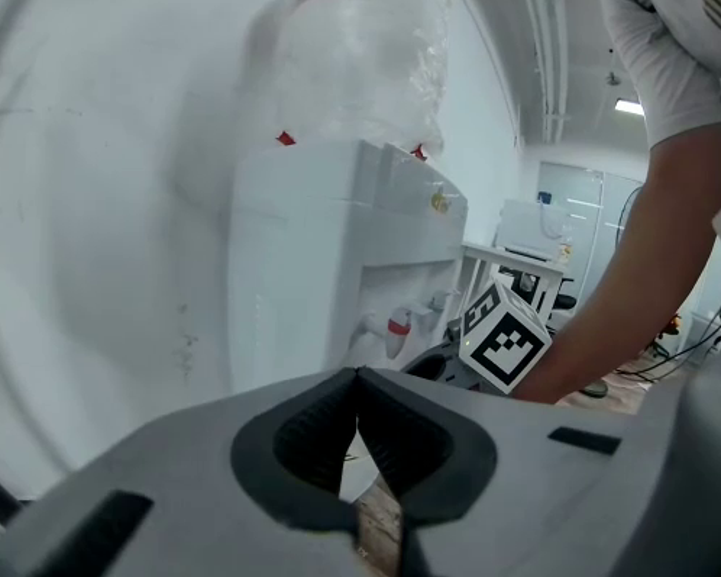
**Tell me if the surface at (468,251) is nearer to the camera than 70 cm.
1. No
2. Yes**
1.

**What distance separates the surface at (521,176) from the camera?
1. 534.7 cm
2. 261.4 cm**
2.

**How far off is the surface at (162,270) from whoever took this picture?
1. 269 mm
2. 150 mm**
1.

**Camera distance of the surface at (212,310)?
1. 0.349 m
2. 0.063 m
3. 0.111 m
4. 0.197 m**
1.

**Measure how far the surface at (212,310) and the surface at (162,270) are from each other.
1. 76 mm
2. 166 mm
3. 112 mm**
3.

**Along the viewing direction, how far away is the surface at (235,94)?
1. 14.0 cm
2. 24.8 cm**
2.

